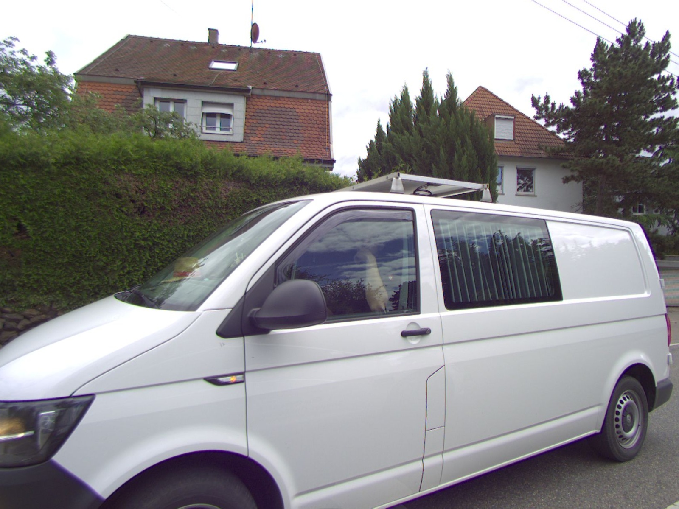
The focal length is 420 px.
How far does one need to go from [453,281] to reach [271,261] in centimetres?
116

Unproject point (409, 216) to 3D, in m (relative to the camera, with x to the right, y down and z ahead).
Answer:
(0.41, -0.21, 2.42)

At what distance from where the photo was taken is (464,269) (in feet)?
8.59

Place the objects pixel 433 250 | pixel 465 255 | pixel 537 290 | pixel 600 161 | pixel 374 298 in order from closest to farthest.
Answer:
1. pixel 374 298
2. pixel 433 250
3. pixel 465 255
4. pixel 537 290
5. pixel 600 161

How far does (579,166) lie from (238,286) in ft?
71.1

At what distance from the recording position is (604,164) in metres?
18.8

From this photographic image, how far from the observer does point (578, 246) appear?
128 inches

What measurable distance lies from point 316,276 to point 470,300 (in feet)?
4.08

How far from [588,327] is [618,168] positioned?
20000 millimetres

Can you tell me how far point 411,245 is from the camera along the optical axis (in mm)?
2384

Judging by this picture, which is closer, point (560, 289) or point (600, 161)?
point (560, 289)

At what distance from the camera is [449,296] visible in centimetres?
244

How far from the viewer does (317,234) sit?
6.66 feet

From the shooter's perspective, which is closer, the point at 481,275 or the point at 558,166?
the point at 481,275

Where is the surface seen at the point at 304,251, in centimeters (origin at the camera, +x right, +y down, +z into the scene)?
(-17, -1, 202)

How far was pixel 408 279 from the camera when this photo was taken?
2263mm

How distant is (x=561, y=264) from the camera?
3.08 metres

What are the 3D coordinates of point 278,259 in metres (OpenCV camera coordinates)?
(-0.29, 0.02, 1.95)

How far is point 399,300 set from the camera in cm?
234

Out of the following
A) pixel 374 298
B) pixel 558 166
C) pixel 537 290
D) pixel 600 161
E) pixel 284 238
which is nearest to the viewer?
pixel 284 238

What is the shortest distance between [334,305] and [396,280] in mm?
455

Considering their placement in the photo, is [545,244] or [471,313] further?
[545,244]

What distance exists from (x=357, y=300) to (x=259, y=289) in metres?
0.73
